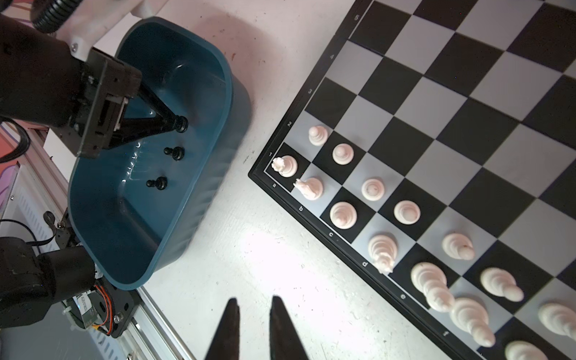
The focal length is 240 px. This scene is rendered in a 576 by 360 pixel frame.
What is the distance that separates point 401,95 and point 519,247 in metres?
0.12

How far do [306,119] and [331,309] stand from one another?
0.529 feet

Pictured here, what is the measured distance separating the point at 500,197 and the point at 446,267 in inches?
2.16

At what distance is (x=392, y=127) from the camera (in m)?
0.20

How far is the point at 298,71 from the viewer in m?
0.24

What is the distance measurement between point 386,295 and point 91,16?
282 millimetres

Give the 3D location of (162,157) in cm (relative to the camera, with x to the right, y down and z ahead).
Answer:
(-16.3, -2.7, 29.2)

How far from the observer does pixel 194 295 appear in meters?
0.28

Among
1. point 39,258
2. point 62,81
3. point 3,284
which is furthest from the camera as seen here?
point 39,258

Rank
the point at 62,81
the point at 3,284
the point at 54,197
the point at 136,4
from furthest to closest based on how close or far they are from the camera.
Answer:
the point at 54,197, the point at 3,284, the point at 136,4, the point at 62,81

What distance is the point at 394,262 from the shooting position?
19.9cm

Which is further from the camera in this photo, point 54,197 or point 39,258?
point 54,197

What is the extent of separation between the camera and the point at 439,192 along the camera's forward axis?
19.2cm

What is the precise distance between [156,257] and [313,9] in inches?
10.49

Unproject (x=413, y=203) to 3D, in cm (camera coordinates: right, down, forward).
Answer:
(8.8, 1.6, 19.2)

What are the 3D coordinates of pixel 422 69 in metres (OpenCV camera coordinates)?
(0.098, -0.077, 0.196)

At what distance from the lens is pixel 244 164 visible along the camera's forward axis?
25.9 cm

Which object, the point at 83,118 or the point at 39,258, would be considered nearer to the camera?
the point at 83,118

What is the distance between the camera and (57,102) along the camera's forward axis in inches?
5.53

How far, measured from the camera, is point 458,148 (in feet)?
0.62

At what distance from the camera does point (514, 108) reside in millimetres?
181

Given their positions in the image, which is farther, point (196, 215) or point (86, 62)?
point (196, 215)

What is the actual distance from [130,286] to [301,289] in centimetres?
16.8
